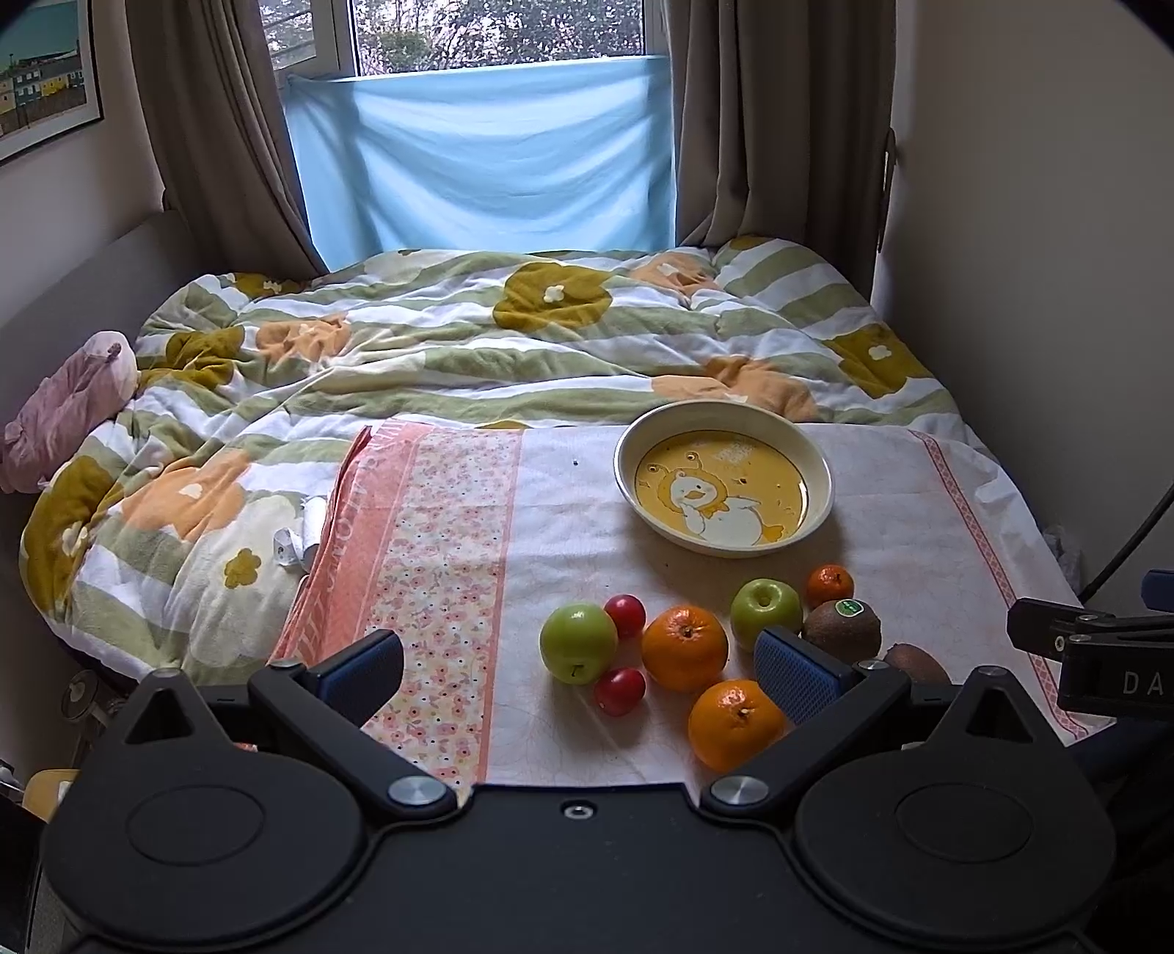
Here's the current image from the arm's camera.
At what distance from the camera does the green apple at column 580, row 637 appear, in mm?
It's about 347 millimetres away.
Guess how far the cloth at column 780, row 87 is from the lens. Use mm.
Somewhere near 975 millimetres.
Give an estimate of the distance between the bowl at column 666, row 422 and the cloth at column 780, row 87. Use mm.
Straight line: 1121 millimetres.
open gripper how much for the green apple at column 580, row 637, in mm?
I'd say 50 millimetres.
